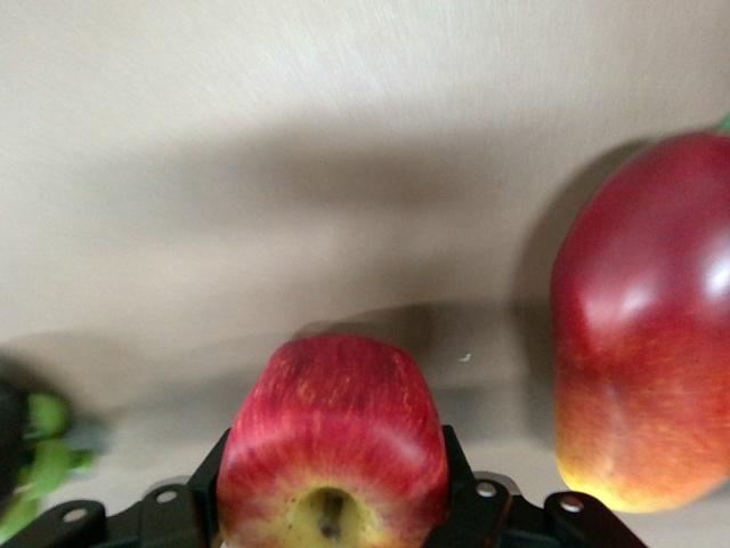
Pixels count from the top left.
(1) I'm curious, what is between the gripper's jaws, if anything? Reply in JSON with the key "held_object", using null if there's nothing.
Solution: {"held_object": "red apple"}
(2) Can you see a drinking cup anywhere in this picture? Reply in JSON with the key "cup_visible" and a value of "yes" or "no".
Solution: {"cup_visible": "no"}
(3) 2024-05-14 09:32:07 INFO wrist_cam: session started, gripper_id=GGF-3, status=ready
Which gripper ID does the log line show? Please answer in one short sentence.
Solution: The gripper ID in the log is GGF-3.
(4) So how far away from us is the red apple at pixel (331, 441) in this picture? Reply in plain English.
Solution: The red apple at pixel (331, 441) appears at a camera distance of 0.115 m.
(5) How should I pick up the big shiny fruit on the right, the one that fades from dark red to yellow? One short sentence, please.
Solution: Open the grip wide and close it gently around the rounded sides, since the glossy skin may be slippery.
